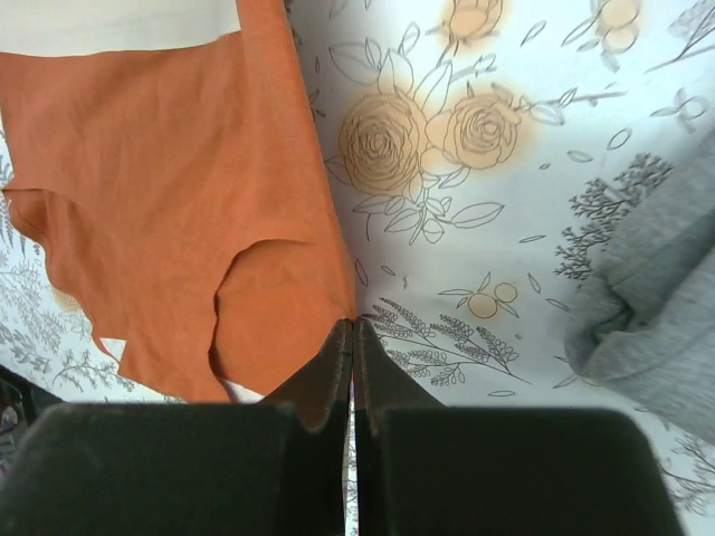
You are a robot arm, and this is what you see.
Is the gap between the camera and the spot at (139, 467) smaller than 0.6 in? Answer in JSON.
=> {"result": false}
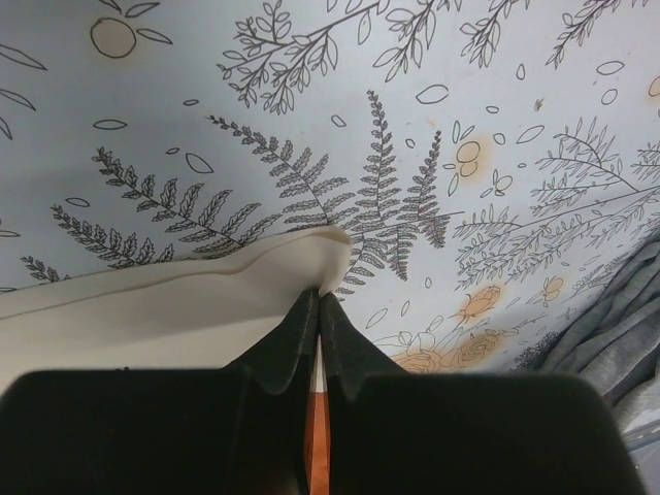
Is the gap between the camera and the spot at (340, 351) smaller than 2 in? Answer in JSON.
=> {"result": false}
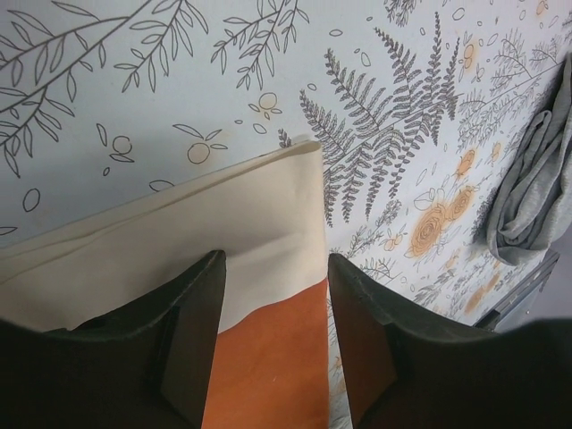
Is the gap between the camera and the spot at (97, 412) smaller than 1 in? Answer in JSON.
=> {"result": false}
